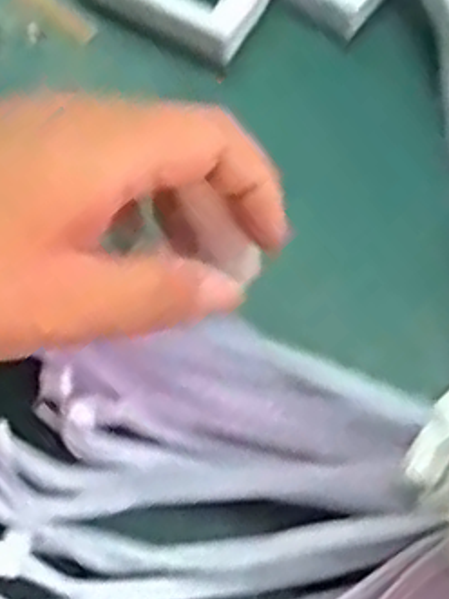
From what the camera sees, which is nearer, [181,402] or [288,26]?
[181,402]

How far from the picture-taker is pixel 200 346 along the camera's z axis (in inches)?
13.06

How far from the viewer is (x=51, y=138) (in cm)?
26.2

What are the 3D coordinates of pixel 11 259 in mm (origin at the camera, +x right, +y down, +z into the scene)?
(-52, -10, 260)

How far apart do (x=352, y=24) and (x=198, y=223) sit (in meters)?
0.12

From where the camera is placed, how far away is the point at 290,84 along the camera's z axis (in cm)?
41.4

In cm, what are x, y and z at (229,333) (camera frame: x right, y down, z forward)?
(0.1, 1.1, 33.1)

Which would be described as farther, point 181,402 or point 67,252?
point 181,402

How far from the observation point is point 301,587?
0.31 metres

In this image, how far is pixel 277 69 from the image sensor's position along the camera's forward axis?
413 mm

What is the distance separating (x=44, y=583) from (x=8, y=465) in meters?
0.04

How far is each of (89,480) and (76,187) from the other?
0.10 metres

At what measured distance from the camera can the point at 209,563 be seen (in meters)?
0.31

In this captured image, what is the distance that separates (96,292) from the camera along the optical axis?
26.8 cm

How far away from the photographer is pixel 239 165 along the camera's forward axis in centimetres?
28.3

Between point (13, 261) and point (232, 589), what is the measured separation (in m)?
0.12

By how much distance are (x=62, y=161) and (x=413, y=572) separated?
0.15 meters

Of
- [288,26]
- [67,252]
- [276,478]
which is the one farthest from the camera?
[288,26]

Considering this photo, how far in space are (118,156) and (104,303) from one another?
0.04 m

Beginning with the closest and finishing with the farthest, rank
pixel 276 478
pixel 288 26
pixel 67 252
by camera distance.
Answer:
pixel 67 252 < pixel 276 478 < pixel 288 26

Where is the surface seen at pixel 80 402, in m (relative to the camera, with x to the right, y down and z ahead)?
(-0.044, 0.032, 0.321)

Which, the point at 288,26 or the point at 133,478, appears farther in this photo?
the point at 288,26

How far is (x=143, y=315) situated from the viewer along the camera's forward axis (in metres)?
0.28
